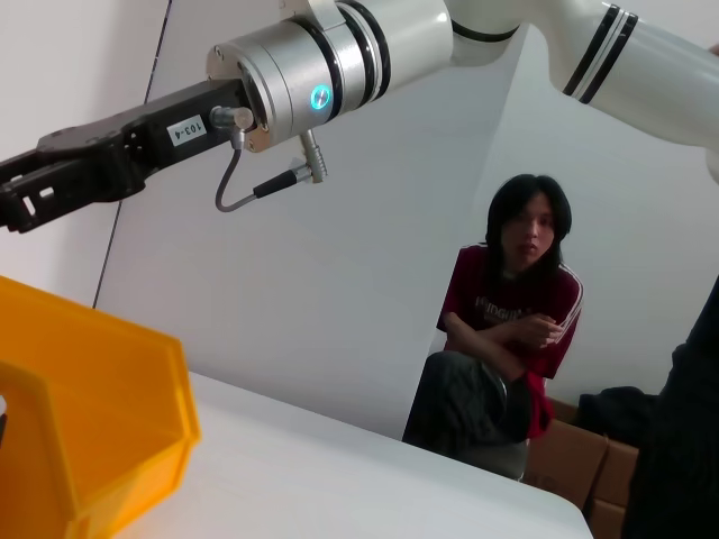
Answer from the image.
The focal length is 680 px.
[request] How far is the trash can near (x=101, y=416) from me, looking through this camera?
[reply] Approximately 0.47 m.
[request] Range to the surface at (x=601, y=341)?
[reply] About 2.78 m.
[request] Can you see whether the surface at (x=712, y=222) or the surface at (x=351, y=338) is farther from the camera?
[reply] The surface at (x=712, y=222) is further.
